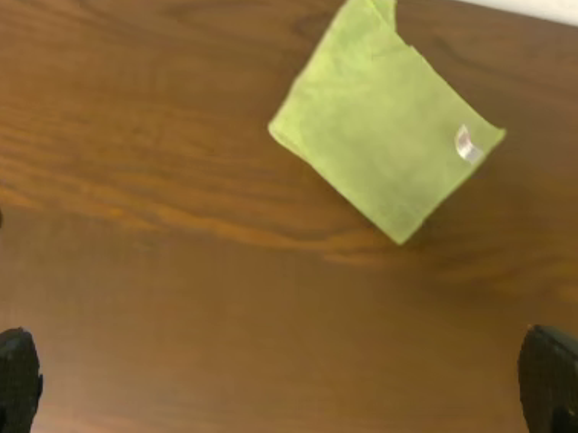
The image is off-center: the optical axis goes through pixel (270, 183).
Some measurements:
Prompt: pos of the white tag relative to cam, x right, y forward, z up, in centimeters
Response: (20.4, 50.8, 3.0)

